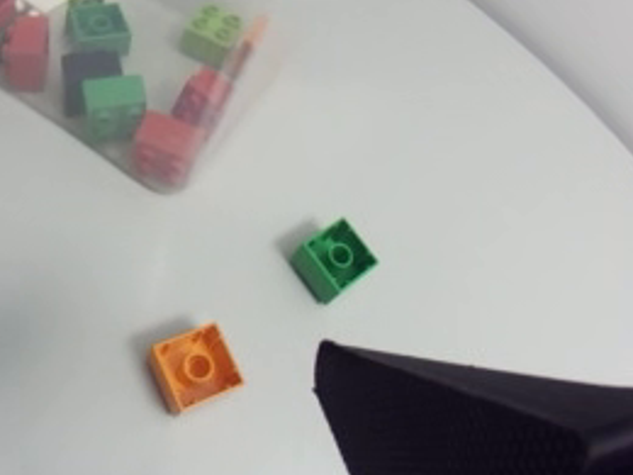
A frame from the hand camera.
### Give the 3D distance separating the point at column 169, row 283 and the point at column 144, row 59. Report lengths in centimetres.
11.2

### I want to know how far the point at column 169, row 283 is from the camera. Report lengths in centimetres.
26.3

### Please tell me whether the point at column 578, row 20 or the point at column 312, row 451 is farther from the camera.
point at column 578, row 20

